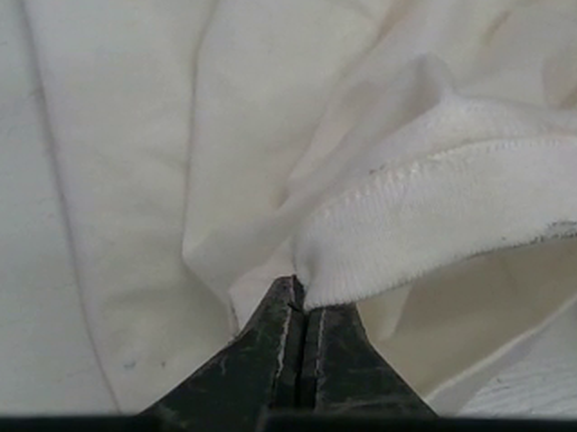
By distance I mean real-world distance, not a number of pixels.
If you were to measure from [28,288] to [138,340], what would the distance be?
3.8 cm

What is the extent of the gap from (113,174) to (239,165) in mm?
43

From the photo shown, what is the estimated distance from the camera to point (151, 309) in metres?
0.23

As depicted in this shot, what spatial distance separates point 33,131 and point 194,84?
0.05 meters

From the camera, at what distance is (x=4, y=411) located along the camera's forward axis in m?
0.22

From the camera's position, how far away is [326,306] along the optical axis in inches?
4.94

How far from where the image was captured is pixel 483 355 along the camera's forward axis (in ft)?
0.59

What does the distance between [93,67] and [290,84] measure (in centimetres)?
6.5

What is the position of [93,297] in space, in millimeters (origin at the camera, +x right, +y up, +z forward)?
(-61, -26, 227)

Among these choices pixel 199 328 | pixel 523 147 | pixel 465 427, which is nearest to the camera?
pixel 465 427

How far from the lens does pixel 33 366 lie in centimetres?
22.4

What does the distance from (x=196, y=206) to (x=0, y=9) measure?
96mm

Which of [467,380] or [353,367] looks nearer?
[353,367]

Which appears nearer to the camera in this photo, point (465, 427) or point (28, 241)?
point (465, 427)

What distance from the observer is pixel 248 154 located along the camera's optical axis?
22.3 centimetres

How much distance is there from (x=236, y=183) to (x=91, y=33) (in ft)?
0.23

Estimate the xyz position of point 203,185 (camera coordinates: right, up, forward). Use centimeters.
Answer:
(-2.6, 1.0, 22.3)

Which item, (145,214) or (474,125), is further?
(145,214)

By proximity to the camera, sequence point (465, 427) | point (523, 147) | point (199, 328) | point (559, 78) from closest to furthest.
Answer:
point (465, 427)
point (523, 147)
point (559, 78)
point (199, 328)

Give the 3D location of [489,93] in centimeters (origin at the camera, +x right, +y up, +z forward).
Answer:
(5.8, 3.5, 20.0)

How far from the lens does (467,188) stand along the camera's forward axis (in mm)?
129

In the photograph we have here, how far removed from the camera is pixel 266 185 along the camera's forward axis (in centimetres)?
22.1

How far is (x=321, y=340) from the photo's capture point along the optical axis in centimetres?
10.8
